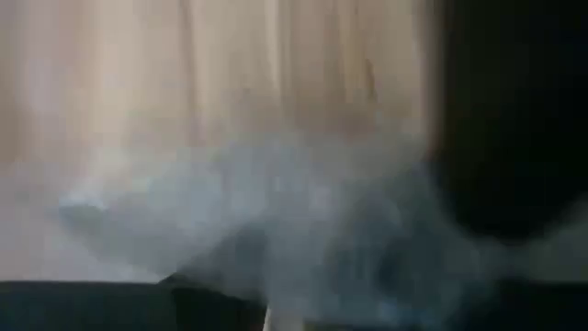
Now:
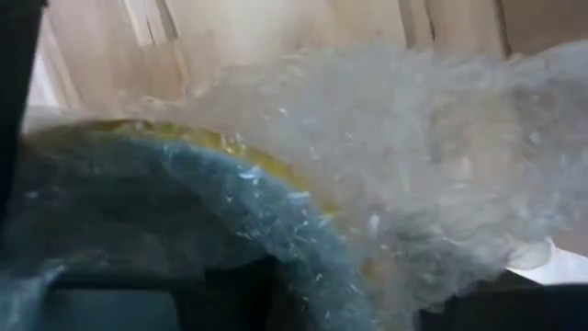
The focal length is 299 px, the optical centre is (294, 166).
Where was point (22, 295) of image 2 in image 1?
on the gripper
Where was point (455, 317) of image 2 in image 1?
on the gripper
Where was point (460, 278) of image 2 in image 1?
on the gripper
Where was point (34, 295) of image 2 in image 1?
on the gripper
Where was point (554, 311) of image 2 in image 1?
on the gripper
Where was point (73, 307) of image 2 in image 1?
on the gripper
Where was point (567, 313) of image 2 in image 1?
on the gripper
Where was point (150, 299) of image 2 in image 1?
on the gripper
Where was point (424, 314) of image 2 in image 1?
on the gripper
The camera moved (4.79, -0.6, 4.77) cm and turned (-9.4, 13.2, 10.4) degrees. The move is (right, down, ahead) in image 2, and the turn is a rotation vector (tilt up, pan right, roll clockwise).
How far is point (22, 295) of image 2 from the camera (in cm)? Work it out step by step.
Same point in image 1: it moves with the camera, so can't triangulate
Depth by eye ≈ 3.4 cm
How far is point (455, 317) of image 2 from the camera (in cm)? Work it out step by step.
Same point in image 1: it moves with the camera, so can't triangulate
Depth by eye ≈ 5.9 cm
